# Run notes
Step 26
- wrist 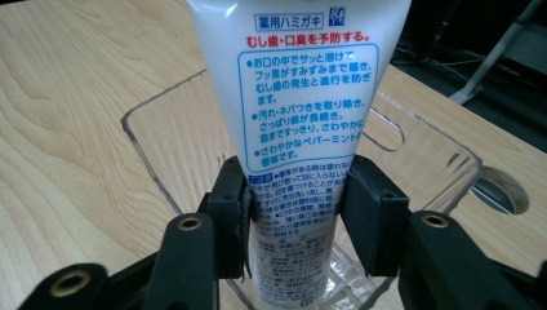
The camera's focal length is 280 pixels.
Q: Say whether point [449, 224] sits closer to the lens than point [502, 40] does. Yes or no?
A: yes
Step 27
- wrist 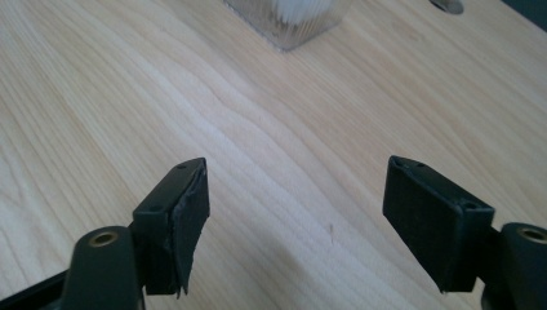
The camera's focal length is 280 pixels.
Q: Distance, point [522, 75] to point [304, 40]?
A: 230mm
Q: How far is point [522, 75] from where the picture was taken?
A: 272mm
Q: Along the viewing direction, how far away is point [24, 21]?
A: 165mm
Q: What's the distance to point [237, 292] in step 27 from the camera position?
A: 129mm
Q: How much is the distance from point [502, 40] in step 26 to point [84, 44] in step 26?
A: 1510mm
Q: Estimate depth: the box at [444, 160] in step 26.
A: 109mm
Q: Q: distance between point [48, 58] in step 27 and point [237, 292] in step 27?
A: 165mm
